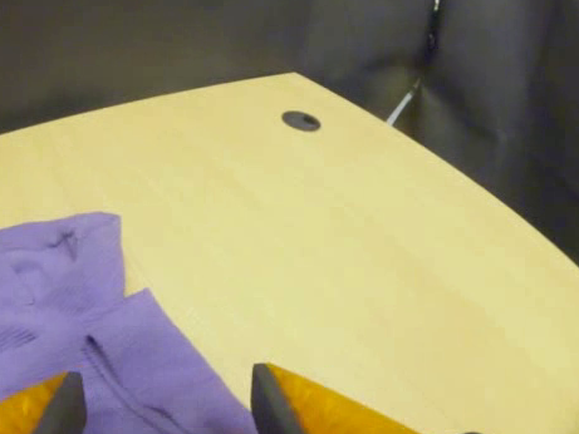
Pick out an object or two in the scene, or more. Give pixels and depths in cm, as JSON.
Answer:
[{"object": "table", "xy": [366, 271], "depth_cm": 37.5}]

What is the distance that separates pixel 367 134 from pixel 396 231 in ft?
0.757

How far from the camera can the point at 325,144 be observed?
0.544 meters

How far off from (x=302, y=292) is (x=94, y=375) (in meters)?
0.186

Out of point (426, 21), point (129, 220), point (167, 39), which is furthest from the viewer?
point (426, 21)

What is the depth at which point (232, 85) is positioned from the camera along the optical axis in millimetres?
636

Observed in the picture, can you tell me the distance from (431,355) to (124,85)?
52.0 centimetres

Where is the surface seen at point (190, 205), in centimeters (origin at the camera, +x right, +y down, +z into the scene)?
(-9.9, -1.3, 39.1)

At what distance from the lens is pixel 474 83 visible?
0.742 meters

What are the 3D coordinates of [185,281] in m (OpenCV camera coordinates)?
(-0.082, 0.060, 0.311)

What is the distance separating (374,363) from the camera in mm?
286

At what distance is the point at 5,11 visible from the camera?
0.304 metres

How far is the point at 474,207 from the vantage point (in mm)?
516

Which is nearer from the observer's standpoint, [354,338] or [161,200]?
[354,338]

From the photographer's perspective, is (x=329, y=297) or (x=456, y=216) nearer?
(x=329, y=297)

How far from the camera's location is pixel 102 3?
1.255 feet

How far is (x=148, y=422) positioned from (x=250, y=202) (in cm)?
27.4

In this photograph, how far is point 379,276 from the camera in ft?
1.231
